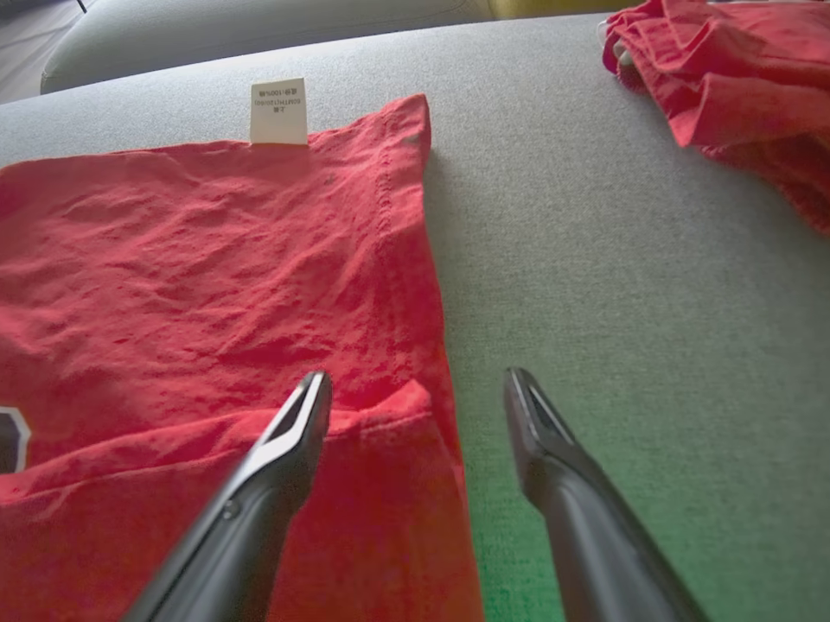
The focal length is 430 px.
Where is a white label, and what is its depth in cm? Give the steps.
Pixel: (278, 110)
Edges: (278, 80), (278, 143)
Size in pixels = 143 - 80 = 63 px
Actual size ≈ 3.1 cm
Distance from the camera = focal length × actual size / size in pixels = 430 × 3.1 / 63 = 21.2 cm
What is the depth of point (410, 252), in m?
0.142
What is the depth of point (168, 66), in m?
0.487
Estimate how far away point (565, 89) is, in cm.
22.6
